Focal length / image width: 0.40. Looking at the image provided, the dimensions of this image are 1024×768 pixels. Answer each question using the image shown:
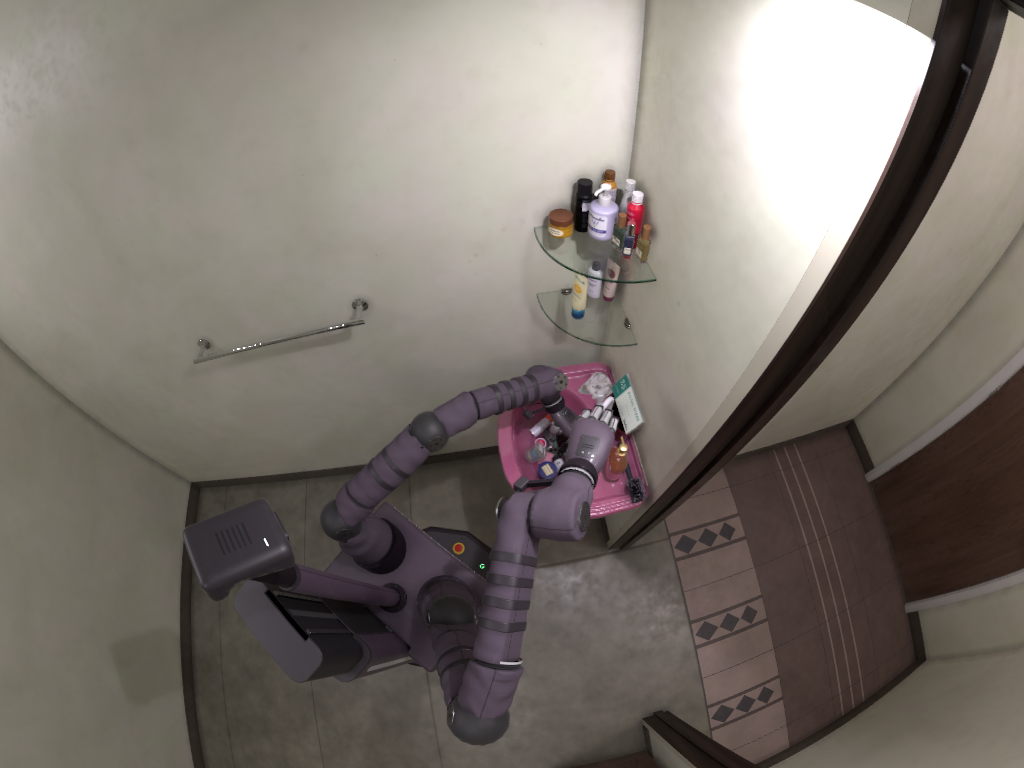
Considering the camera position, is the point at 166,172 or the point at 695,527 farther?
the point at 695,527

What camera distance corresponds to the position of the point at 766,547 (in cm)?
163.0

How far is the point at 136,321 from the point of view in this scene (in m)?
0.874

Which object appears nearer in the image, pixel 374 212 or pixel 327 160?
pixel 327 160

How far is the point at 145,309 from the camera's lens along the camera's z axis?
2.795 feet

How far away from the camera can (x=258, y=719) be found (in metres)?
1.258

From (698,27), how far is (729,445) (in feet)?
2.406

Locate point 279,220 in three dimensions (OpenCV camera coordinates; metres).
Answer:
(-0.534, -0.375, 0.774)

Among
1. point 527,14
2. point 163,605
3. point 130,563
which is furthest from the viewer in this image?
point 163,605

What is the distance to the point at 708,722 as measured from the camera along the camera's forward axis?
121.5 centimetres

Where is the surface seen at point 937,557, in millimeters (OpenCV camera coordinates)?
(2202, 898, 1114)

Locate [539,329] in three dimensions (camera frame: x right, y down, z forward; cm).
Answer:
(8.6, -17.1, 126.4)

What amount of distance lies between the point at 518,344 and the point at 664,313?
0.585 metres

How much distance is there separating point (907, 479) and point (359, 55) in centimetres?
278.6

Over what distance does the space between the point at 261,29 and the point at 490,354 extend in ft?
3.673

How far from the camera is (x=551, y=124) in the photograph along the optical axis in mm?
707

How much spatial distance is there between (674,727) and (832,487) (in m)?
1.555

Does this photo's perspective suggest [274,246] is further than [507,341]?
No

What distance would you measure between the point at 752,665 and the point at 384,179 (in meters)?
2.299

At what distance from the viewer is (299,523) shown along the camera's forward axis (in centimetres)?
185.2

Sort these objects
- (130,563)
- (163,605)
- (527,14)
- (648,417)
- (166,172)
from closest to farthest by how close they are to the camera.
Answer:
(527,14) < (166,172) < (648,417) < (130,563) < (163,605)

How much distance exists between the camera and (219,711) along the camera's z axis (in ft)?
4.085

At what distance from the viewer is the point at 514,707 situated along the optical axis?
135.7cm
